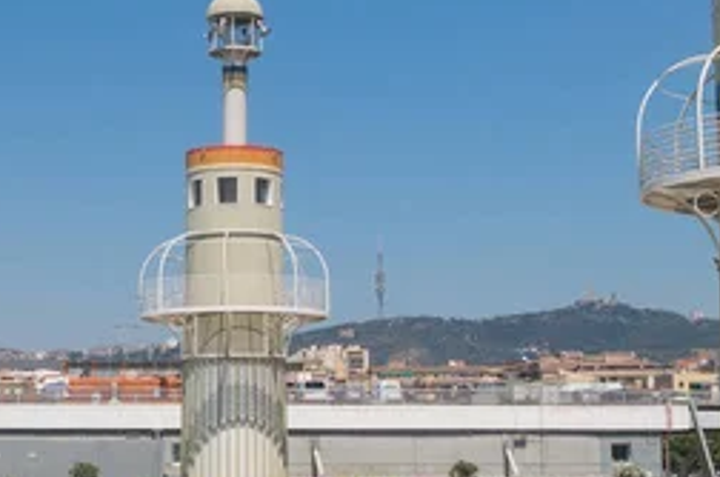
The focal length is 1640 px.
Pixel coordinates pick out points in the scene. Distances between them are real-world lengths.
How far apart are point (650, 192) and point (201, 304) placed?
2120 cm

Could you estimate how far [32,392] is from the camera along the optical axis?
7725 cm

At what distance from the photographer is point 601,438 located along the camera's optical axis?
81.5m

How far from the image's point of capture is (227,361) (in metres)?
44.9

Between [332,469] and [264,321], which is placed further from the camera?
[332,469]

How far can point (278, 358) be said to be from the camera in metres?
45.5

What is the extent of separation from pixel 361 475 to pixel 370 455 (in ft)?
3.51

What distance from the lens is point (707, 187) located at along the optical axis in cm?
2539

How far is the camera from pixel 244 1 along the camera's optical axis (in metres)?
47.0

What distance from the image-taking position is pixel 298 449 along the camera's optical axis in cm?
7754

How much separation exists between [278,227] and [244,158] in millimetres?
2149

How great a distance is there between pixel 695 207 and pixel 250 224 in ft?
68.2

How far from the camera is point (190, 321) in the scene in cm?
4543

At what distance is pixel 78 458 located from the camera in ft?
245

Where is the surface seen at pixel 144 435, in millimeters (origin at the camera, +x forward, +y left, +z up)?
(75558, 9922, -9036)

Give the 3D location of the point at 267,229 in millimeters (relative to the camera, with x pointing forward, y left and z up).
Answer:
(45605, 2590, 240)

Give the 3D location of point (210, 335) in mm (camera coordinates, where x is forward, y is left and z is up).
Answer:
(45235, 4139, -2669)

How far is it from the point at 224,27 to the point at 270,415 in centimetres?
1113

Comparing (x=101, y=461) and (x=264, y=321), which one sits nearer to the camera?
(x=264, y=321)

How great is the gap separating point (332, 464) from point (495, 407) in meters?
8.47

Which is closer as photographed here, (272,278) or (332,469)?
(272,278)
